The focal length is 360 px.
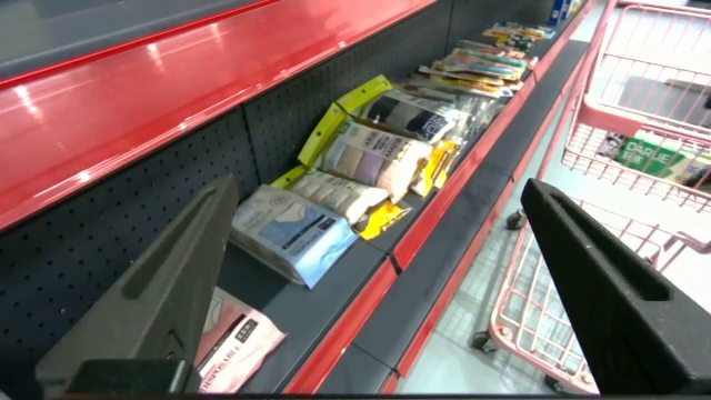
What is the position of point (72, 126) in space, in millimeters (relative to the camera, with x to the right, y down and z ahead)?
(-99, -29, 126)

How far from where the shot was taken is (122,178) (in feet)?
1.55

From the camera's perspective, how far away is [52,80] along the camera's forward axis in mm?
119

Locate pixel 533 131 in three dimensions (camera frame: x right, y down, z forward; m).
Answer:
(0.689, -0.296, 1.379)

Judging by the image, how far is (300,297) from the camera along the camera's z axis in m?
0.50

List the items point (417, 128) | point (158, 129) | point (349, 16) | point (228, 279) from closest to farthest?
point (158, 129)
point (349, 16)
point (228, 279)
point (417, 128)

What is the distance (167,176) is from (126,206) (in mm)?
69

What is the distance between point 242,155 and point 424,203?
331mm

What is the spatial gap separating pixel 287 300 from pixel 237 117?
0.31 metres

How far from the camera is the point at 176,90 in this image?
150 millimetres

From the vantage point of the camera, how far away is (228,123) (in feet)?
1.91

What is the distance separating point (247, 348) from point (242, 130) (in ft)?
1.18

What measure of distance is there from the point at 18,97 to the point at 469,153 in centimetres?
71.0

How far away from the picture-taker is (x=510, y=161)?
1.26 m

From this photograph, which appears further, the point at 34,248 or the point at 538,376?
the point at 538,376

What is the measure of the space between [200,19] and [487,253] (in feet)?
3.78

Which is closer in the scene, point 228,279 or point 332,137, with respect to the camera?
point 228,279

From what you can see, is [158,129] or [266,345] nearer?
[158,129]

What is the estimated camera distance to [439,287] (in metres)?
0.92

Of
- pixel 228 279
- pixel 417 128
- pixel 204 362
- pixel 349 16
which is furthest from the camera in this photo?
pixel 417 128

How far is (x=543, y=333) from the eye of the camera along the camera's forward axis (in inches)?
38.08

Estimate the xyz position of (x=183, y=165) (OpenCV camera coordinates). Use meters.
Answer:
(-0.257, -0.066, 0.542)

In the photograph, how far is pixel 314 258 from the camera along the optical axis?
0.51 m
